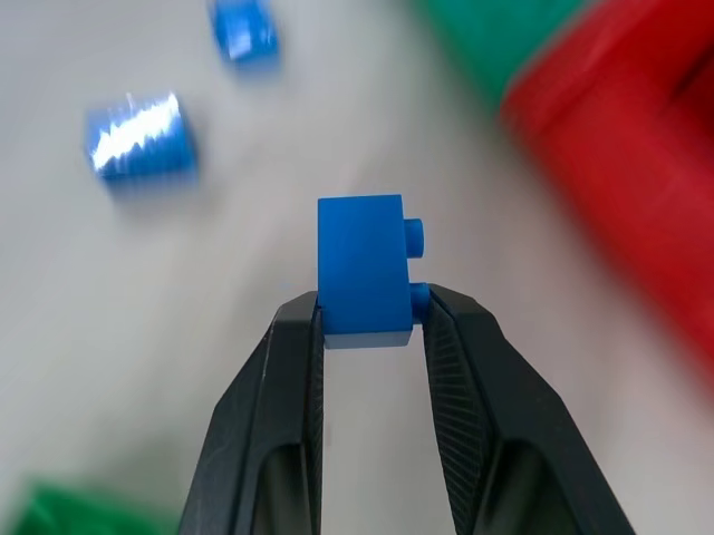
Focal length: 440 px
Question: Let me know the depth of the held block at (363, 265).
Answer: 3.7 in

Question: Let me know the depth of the spot at (220, 28).
Answer: 7.4 in

Question: Let me know the depth of the spot at (368, 289).
Answer: 3.6 in

Question: Let me know the depth of the spot at (98, 115).
Answer: 7.3 in

Question: Let me know the depth of the spot at (232, 104).
Answer: 7.4 in

Question: Let me know the depth of the spot at (111, 119).
Answer: 6.4 in

Question: How far away from the viewer does the spot at (378, 343) sit?
Answer: 3.7 in

